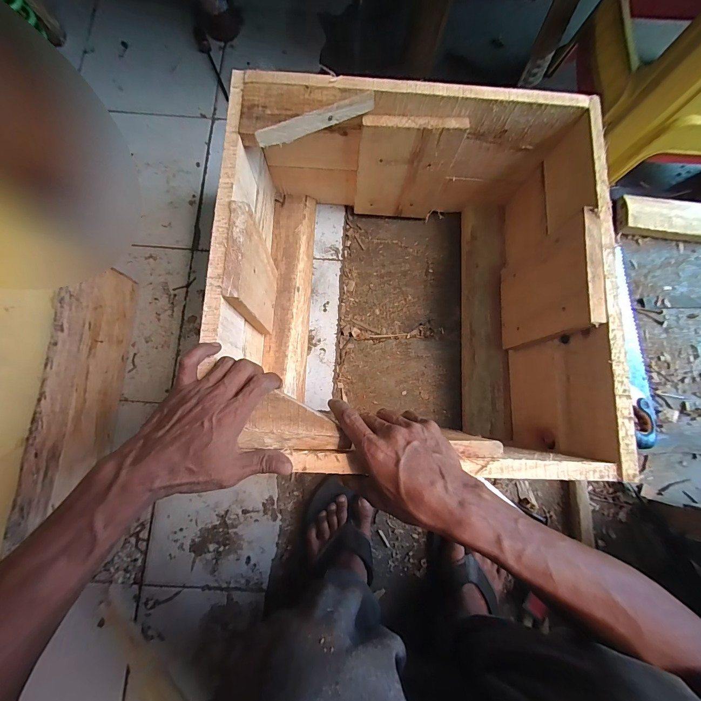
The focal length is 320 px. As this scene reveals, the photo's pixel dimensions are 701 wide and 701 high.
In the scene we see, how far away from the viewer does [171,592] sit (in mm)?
519

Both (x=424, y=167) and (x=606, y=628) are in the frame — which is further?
(x=424, y=167)

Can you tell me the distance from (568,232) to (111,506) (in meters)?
0.574

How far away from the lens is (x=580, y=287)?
391 mm

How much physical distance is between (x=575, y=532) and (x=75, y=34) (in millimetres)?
1401

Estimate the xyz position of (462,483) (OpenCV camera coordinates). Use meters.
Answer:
(0.100, 0.119, 0.288)

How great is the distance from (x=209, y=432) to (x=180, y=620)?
43.8cm

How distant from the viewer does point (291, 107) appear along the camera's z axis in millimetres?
400

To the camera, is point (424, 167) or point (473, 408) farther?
point (473, 408)

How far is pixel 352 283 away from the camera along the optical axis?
639 mm

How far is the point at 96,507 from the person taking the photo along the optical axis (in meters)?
0.249

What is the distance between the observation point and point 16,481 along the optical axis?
1.255 feet

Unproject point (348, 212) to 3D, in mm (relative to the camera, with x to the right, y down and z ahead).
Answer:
(-5, -281, 649)

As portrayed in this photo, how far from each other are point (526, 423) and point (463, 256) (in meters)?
0.328

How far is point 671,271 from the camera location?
0.635 metres

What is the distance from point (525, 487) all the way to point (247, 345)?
538 mm

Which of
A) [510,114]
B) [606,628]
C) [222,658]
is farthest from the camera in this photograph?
[222,658]

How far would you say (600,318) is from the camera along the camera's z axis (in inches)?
14.68

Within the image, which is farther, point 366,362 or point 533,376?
point 366,362

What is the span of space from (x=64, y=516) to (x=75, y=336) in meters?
0.330

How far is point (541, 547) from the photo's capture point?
10.33 inches

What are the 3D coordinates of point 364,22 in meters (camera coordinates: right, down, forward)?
(0.033, -0.764, 0.743)

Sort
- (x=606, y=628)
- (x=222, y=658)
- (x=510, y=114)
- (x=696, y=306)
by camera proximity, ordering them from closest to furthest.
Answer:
(x=606, y=628) < (x=510, y=114) < (x=222, y=658) < (x=696, y=306)
